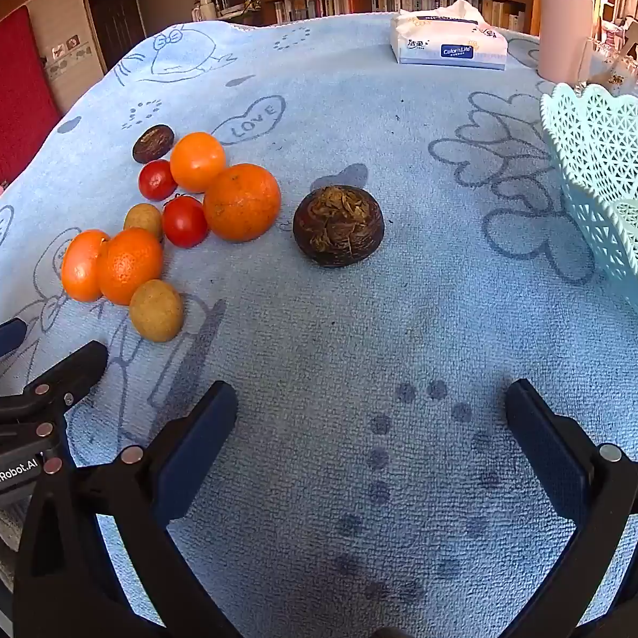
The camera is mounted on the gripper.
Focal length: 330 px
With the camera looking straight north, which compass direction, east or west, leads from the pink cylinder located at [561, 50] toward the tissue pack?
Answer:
west
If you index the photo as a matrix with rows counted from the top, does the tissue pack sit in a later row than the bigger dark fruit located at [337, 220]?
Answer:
no
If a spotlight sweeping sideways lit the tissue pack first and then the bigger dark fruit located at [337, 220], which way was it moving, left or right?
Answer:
left
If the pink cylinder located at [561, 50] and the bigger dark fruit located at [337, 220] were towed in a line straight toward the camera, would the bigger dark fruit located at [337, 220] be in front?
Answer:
yes
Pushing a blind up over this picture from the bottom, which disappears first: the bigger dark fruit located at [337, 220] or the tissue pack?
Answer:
the bigger dark fruit
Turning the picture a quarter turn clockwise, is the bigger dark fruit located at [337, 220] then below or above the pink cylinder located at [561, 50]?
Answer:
above
